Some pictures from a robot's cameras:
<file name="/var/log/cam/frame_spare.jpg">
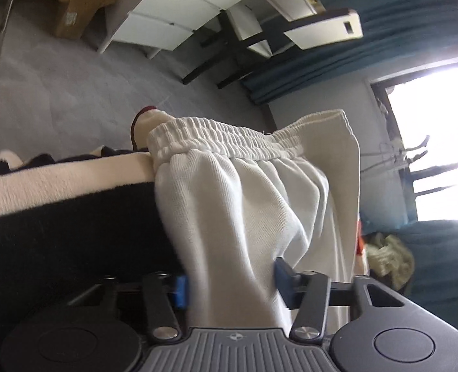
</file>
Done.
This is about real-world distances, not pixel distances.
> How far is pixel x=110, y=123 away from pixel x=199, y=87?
About 2.1 ft
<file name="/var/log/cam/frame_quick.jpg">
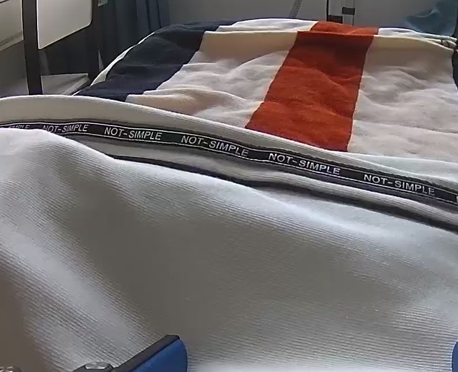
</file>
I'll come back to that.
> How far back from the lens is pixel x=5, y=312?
About 0.5 ft
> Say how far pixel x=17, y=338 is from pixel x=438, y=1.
About 5.3 ft
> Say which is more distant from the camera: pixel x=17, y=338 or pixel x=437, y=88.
Pixel x=437, y=88
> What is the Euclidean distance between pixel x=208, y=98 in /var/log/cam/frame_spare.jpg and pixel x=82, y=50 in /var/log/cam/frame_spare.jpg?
About 2.6 ft
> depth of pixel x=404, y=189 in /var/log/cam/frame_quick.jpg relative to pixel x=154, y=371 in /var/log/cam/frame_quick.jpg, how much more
About 0.4 ft
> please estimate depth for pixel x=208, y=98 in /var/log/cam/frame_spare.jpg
About 4.5 ft
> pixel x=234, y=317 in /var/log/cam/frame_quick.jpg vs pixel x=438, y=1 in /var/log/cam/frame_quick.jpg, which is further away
Pixel x=438, y=1 in /var/log/cam/frame_quick.jpg
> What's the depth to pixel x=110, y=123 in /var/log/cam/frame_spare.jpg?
About 2.7 ft
